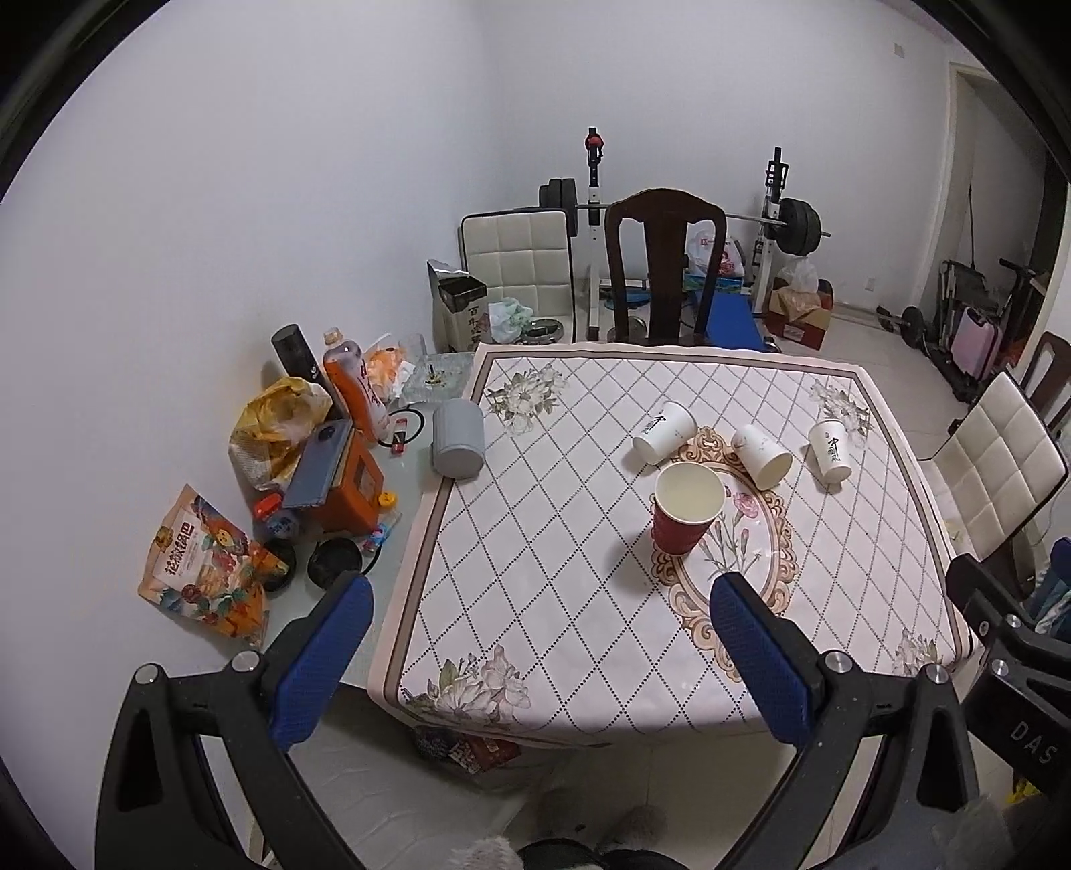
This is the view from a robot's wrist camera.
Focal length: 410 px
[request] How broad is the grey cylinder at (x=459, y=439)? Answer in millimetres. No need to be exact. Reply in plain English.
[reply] Close to 80 mm.
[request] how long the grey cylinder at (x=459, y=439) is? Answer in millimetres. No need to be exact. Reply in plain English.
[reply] Probably 132 mm.
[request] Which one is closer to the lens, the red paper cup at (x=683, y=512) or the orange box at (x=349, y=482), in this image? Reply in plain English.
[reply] The red paper cup, it seems.
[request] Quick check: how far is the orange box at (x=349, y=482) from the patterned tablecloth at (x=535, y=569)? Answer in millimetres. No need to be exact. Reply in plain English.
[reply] ~285 mm
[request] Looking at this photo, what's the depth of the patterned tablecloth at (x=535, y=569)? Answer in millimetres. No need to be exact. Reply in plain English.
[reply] 534 mm, roughly.
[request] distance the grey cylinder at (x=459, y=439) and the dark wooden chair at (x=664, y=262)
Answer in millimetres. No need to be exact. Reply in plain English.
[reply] Straight line: 1055 mm.
